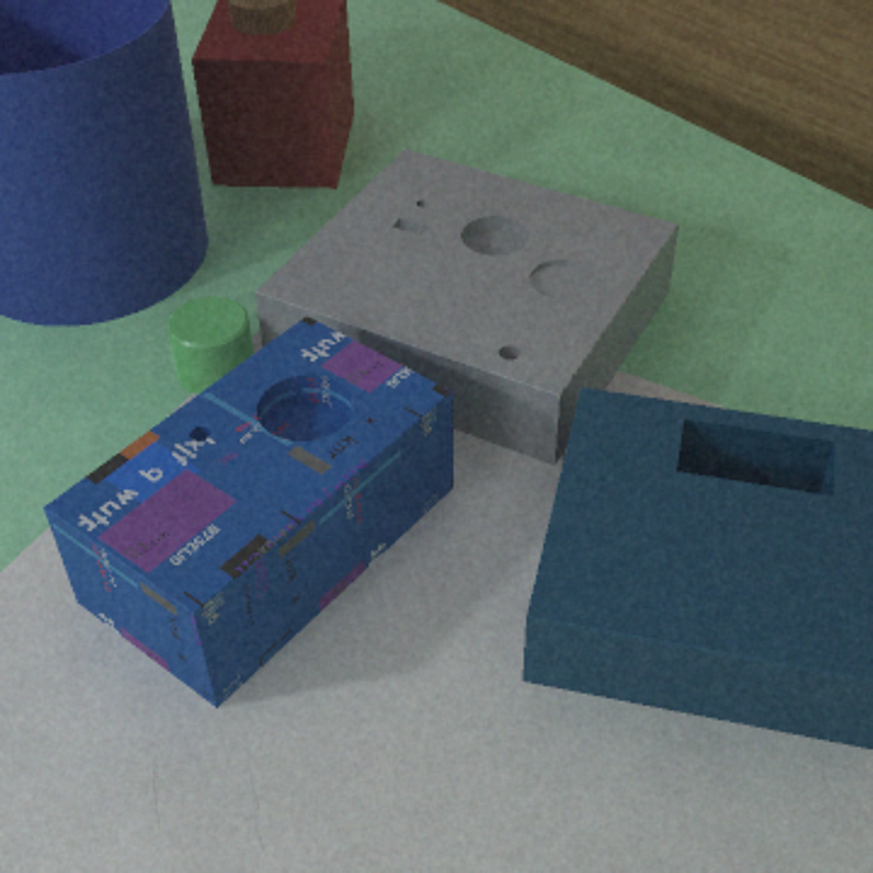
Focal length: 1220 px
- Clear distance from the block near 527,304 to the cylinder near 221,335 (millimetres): 4 mm
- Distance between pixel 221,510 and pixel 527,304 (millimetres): 167 mm
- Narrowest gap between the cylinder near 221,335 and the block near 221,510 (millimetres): 35 mm
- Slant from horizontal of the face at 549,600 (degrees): 0°
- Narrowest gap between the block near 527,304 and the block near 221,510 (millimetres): 17 mm
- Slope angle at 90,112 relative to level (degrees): 89°
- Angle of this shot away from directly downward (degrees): 46°
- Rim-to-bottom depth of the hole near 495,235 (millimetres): 9 mm
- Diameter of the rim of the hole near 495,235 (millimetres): 30 mm
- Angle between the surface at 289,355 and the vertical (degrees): 90°
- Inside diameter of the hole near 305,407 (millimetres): 35 mm
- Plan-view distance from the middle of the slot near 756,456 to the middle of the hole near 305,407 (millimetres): 163 mm
